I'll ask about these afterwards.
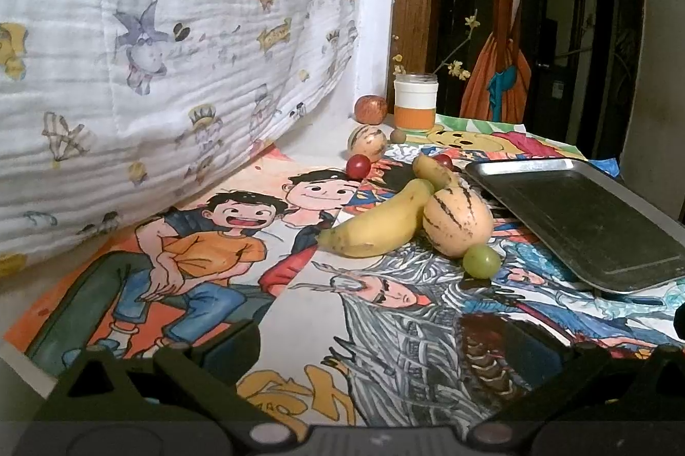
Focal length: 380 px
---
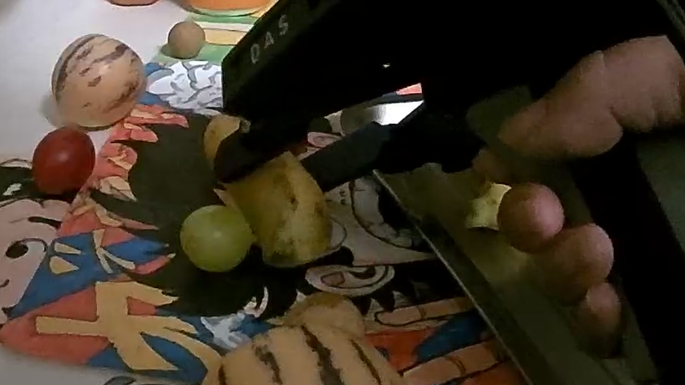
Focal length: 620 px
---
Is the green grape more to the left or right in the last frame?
Left.
